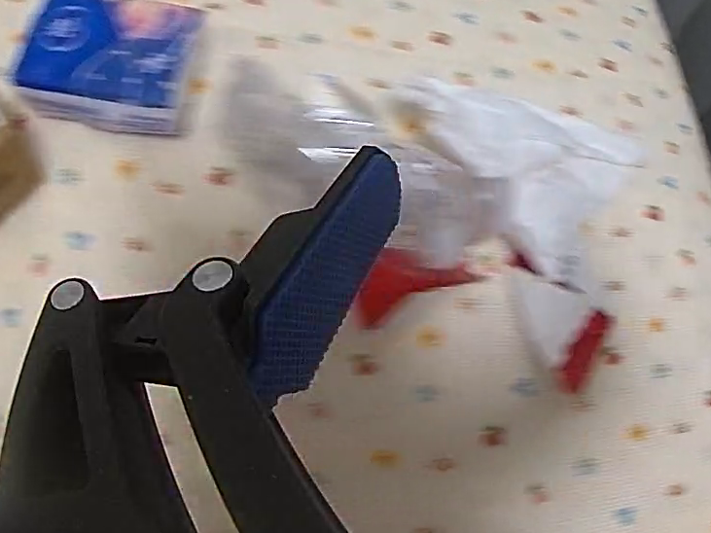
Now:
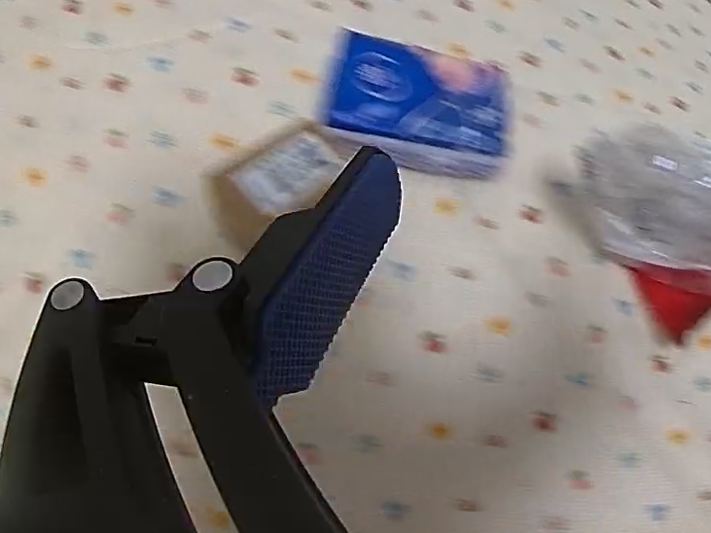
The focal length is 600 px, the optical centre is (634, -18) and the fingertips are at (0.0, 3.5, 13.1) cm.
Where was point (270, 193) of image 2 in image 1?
out of view
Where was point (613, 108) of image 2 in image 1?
[346, 47]
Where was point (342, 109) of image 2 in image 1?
[27, 66]
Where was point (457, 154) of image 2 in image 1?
[124, 107]
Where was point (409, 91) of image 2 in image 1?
[84, 41]
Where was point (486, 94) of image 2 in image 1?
[167, 39]
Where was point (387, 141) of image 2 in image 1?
[64, 97]
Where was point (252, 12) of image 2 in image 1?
out of view
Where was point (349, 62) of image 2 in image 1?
[45, 17]
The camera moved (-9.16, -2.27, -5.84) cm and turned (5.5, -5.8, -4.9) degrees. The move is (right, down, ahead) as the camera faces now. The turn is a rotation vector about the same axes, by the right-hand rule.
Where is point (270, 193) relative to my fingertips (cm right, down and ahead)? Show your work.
Match in image 1: out of view, so can't triangulate
Estimated depth ≈ 15.1 cm
Right of the camera ≈ -11.2 cm
Down from the camera ≈ 6.5 cm
From the fingertips = (right, down, depth) − fingertips = (-11.2, 6.5, 15.1) − (0.0, 3.5, 13.1) = (-11.2, 3.0, 2.0) cm
If I closed now, would that point be between the fingertips? no
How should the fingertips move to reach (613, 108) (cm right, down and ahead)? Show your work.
Match in image 1: (346, 47)
Lens distortion: too large to triangulate
Estimated depth ≈ 30.4 cm
Right of the camera = (x − centre x) × depth / focal length = (613 − 634) × 30.4 / 600 = -1.1 cm
Down from the camera = (y − centre y) × depth / focal length = (108 − (-18)) × 30.4 / 600 = 6.4 cm
From the fingertips = (right, down, depth) − fingertips = (-1.1, 6.4, 30.4) − (0.0, 3.5, 13.1) = (-1.1, 2.9, 17.3) cm
If I closed now, would that point be between the fingertips? no
